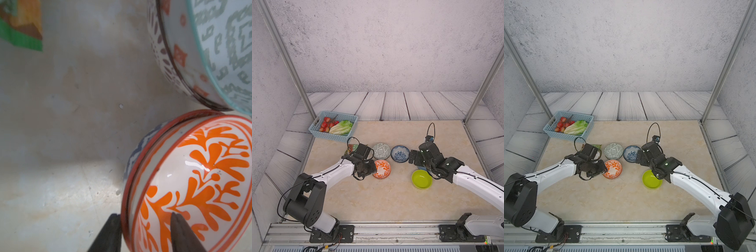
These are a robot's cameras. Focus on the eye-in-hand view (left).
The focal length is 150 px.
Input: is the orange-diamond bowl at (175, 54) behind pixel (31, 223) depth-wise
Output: No
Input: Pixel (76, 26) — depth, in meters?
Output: Roughly 0.112 meters
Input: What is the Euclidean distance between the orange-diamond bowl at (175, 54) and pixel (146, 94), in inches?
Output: Roughly 2.5 inches
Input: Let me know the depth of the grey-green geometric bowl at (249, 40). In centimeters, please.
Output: Roughly 11.4 centimeters
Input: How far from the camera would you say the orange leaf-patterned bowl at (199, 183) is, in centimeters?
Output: Roughly 13.7 centimeters
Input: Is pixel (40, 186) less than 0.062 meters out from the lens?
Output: No
